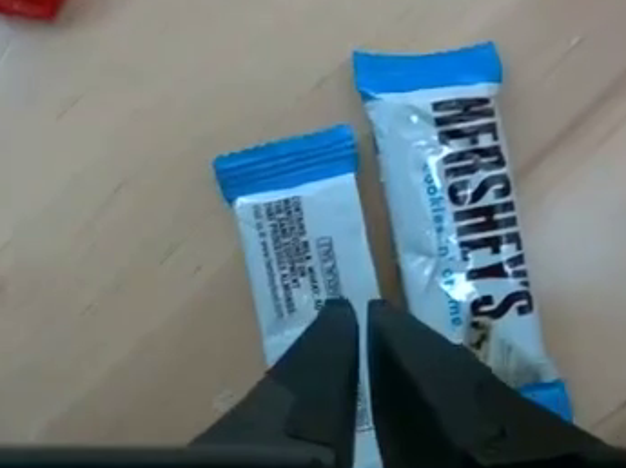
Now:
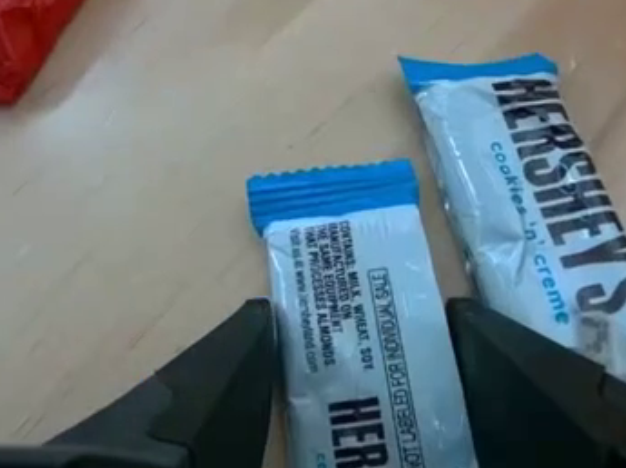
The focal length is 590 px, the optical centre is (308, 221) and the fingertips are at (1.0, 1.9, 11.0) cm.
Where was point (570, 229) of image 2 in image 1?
[477, 247]
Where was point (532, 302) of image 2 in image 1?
[436, 307]
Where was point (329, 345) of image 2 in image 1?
[290, 298]
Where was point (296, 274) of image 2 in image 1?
[261, 244]
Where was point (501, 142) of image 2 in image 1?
[432, 163]
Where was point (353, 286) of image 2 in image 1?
[305, 252]
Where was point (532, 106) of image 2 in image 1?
[466, 127]
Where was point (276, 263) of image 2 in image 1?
[245, 232]
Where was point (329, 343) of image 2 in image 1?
[290, 297]
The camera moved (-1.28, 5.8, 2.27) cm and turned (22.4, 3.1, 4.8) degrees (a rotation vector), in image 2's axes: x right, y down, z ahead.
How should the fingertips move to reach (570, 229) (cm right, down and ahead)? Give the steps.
Same point in image 1: (477, 247)
Lens distortion: small
With the camera's turn undone = (477, 247) rotated by (-22.4, -3.1, -4.8) degrees = (469, 478)
Parallax in y = 478 − 229 = 249 px
Pixels from centre = 478 − 221 = 257 px
Depth = (focal length × move down − pixels from centre × move ahead) ÷ parallax = (590 × 5.8 − 257 × 2.27) ÷ 249 = (3422 − 583.39) ÷ 249 = 2838.61 ÷ 249 = 11.4 cm
Right of the camera = (x − centre x) × depth ÷ focal length = (570 − 308) × 11.4 ÷ 590 = 5.1 cm
Down from the camera = (y − centre y) × depth ÷ focal length = (229 − 221) × 11.4 ÷ 590 = 0.2 cm
From the fingertips = (right, down, depth) − fingertips = (5.1, 0.2, 11.4) − (1.0, 1.9, 11.0) = (4.1, -1.7, 0.4) cm
If I closed now, would that point be between the fingertips? maybe
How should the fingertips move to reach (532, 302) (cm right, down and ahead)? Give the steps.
Same point in image 1: (436, 307)
Lens distortion: small
With the camera's turn undone = (436, 307) rotated by (-22.4, -3.1, -4.8) degrees = (437, 556)
Parallax in y = 556 − 302 = 254 px
Pixels from centre = 556 − 221 = 335 px
Depth = (focal length × move down − pixels from centre × move ahead) ÷ parallax = (590 × 5.8 − 335 × 2.27) ÷ 254 = (3422 − 760.45) ÷ 254 = 2661.55 ÷ 254 = 10.5 cm
Right of the camera = (x − centre x) × depth ÷ focal length = (532 − 308) × 10.5 ÷ 590 = 4.0 cm
Down from the camera = (y − centre y) × depth ÷ focal length = (302 − 221) × 10.5 ÷ 590 = 1.4 cm
From the fingertips = (right, down, depth) − fingertips = (4.0, 1.4, 10.5) − (1.0, 1.9, 11.0) = (3.0, -0.5, -0.5) cm
If I closed now, would that point be between the fingertips? maybe
